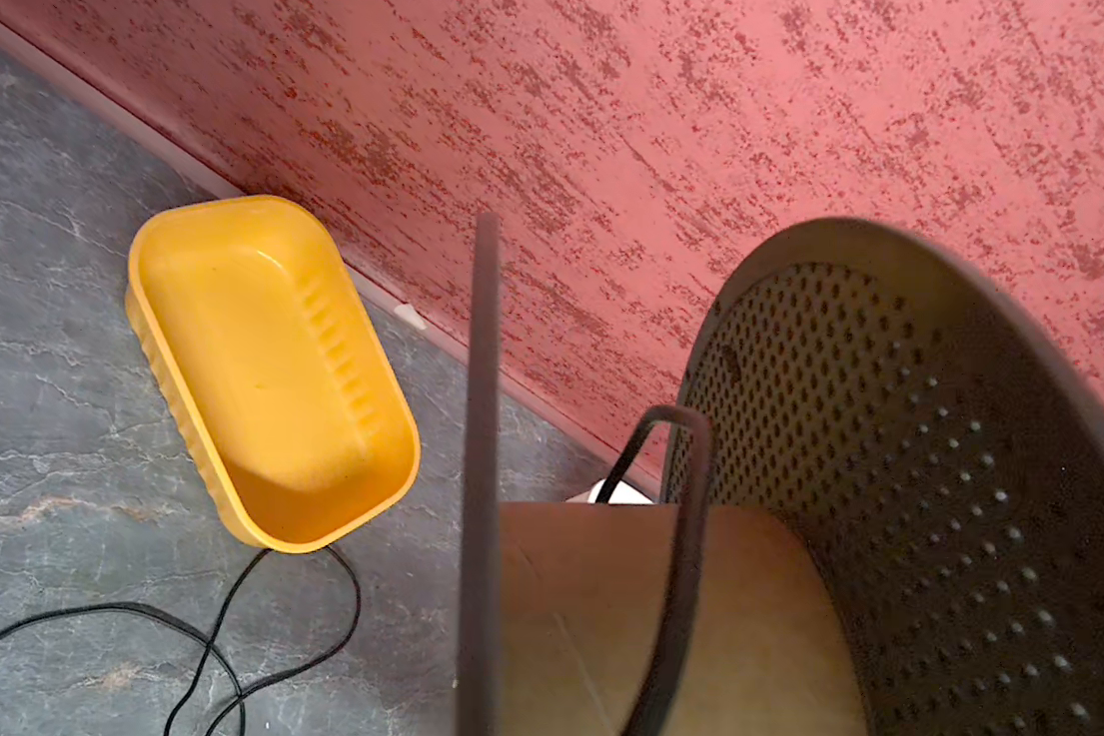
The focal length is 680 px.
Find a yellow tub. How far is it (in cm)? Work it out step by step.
Location: (240, 302)
Endpoints: (171, 411), (368, 322)
Span in the image = sqrt((368 - 171)^2 + (411 - 322)^2) = 216 px
Physical span ≈ 16.9 cm
Distance = focal length * physical span / span in the image = 680 * 16.9 / 216 = 53.2 cm
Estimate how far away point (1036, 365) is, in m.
0.08
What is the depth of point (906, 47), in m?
0.38
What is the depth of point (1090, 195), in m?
0.43
